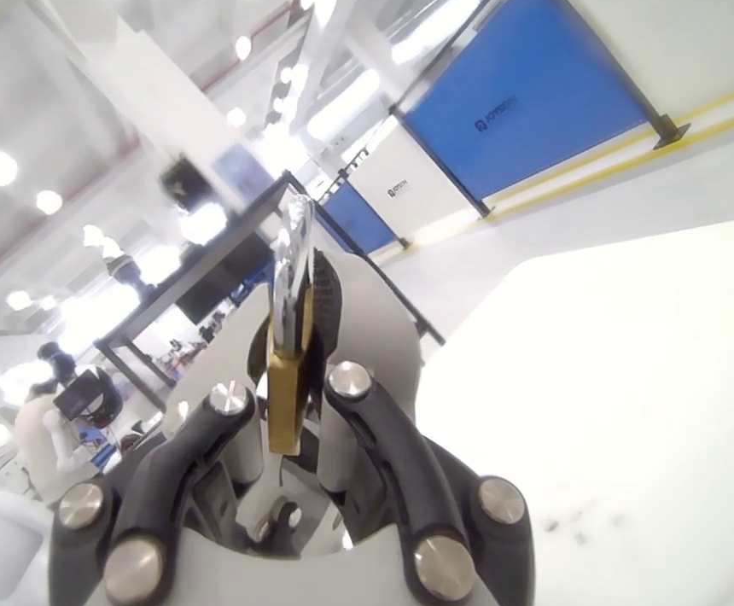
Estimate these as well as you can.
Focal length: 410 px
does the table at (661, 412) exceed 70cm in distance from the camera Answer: No
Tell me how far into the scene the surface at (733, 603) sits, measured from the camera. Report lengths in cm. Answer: 21.4
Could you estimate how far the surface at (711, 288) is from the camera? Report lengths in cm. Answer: 40.1
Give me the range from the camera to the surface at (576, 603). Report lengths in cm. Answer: 26.5
